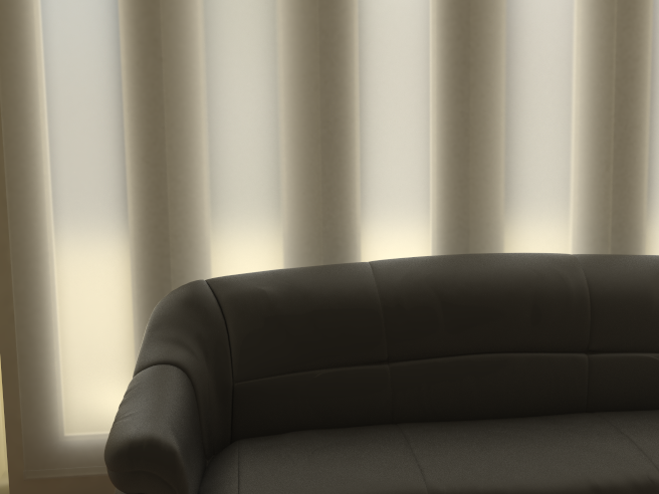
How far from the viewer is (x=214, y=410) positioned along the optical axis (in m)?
2.86

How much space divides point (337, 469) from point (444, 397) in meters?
0.57

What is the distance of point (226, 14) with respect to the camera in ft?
10.1

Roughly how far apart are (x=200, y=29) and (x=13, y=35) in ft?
2.07

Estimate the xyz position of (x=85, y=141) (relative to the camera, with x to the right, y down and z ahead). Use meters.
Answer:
(-0.85, -0.37, 3.11)

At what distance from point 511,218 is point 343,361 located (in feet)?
2.95

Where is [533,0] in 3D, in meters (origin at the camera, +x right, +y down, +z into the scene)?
(0.74, -0.89, 3.18)

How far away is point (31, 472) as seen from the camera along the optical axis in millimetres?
3303

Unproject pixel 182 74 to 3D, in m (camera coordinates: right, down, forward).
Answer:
(-0.52, -0.60, 3.11)

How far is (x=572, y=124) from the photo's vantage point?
3274 millimetres

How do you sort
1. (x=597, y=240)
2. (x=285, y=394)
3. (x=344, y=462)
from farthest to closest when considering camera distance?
(x=597, y=240)
(x=285, y=394)
(x=344, y=462)

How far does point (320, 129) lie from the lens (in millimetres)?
3187

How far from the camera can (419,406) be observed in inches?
115

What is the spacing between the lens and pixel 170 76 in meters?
3.10

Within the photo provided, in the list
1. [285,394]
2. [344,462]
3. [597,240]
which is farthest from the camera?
[597,240]

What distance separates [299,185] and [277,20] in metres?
0.59

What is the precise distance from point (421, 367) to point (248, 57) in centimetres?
123

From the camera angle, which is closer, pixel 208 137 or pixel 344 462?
pixel 344 462

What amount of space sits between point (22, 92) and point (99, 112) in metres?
0.27

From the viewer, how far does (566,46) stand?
322cm

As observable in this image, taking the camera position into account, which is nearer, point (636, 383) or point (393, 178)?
point (636, 383)

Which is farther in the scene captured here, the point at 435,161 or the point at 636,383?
the point at 435,161

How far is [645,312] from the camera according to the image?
299 centimetres
